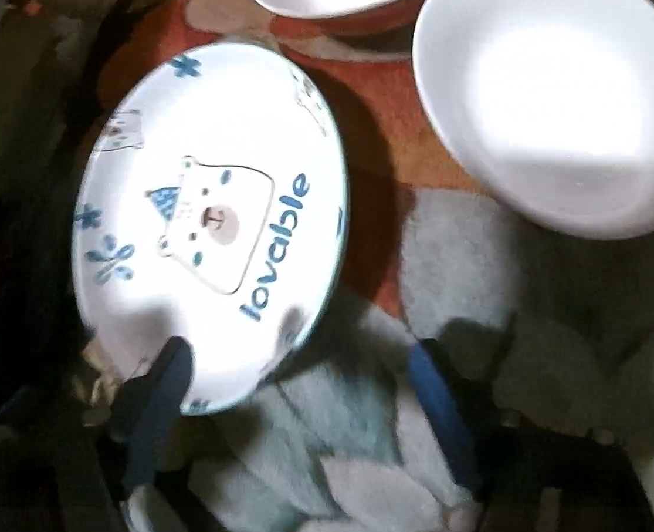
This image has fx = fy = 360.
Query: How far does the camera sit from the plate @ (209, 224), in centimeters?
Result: The camera is 18.3 centimeters from the plate @ (209, 224).
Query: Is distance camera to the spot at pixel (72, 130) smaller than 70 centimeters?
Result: Yep.
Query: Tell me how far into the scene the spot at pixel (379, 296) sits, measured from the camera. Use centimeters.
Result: About 15.3 centimeters.
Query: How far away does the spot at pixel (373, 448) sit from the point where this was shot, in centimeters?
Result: 14.8 centimeters from the camera.
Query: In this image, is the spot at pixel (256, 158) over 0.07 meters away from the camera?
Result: Yep.
